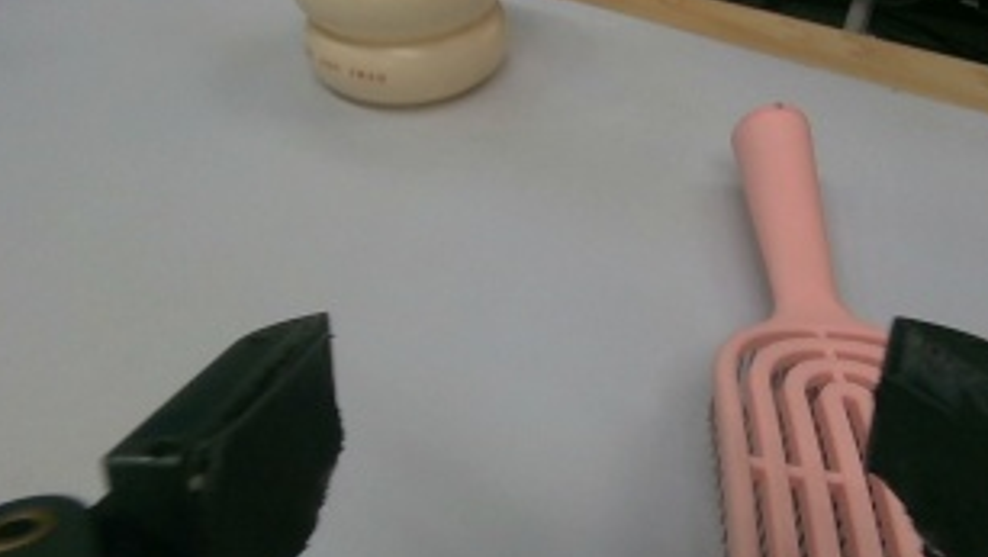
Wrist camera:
How wide is the pink handle where the fingers would close on it, in cm? Tell me briefly.
2.1 cm wide.
The pink handle is how far from the camera, in cm? Tell me briefly.
Around 25.9 cm.
